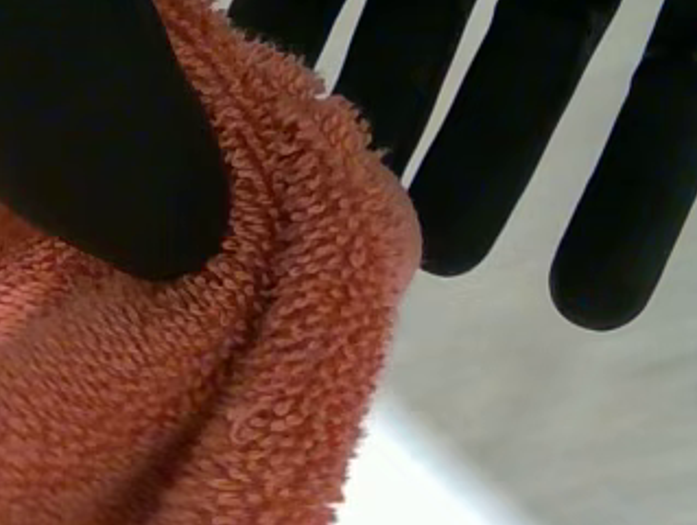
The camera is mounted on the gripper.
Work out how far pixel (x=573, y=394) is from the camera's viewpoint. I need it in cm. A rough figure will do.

57

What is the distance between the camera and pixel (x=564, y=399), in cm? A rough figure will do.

57

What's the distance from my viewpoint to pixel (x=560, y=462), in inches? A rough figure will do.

23

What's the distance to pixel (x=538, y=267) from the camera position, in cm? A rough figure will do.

59

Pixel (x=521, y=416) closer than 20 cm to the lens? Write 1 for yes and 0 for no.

0

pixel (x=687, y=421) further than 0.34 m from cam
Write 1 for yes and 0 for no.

1

